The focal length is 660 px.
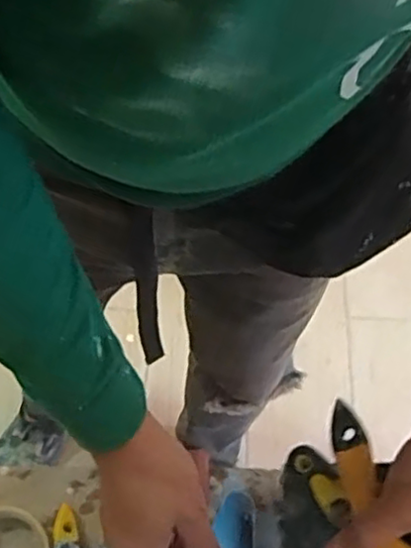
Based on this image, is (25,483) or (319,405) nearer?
(25,483)

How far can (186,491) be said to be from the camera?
0.44m

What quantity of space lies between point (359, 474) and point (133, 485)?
0.15 metres

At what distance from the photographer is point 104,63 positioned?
0.959ft

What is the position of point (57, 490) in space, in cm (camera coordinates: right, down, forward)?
(-13.2, 19.4, 56.8)

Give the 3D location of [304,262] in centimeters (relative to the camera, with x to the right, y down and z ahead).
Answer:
(7.8, -0.8, 53.2)

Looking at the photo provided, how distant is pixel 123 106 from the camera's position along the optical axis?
319 mm

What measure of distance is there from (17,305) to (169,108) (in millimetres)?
144

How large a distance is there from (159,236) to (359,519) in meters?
0.28

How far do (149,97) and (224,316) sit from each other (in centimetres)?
39.3

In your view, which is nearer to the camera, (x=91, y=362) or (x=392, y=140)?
(x=91, y=362)

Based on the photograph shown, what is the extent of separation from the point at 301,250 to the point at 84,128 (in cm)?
22.2

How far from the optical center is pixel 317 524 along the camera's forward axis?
18.72 inches

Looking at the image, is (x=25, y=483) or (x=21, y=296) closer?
(x=21, y=296)

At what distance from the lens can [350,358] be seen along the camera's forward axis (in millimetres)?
1286

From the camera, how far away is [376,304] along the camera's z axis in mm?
1313

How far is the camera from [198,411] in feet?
3.10

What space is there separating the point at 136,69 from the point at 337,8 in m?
0.09

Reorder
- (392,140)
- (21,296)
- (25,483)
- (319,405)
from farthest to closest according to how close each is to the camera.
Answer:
(319,405) > (25,483) > (392,140) > (21,296)

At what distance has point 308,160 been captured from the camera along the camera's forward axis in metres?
0.46

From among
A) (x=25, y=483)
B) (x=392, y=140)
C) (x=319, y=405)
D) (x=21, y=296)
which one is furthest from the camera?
(x=319, y=405)

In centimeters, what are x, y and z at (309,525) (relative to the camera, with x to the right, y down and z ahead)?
(7.8, 19.0, 48.6)

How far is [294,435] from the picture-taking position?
1199 millimetres
